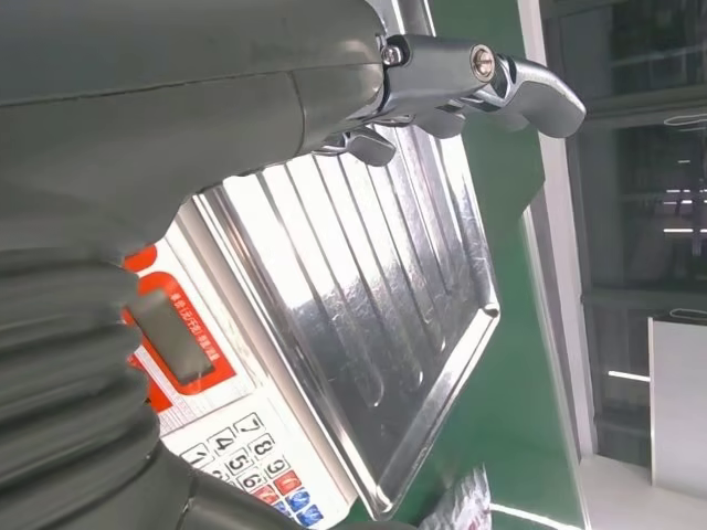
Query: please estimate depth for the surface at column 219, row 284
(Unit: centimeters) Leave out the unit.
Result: 22.5
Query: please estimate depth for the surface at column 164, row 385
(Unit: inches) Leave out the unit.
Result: 8.9
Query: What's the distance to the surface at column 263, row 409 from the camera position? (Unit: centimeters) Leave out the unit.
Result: 25.3
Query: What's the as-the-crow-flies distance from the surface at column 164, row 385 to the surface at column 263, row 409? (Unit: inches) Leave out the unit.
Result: 2.1
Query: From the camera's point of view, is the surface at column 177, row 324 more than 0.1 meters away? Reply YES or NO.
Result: YES
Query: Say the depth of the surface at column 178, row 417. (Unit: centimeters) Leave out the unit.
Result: 23.2
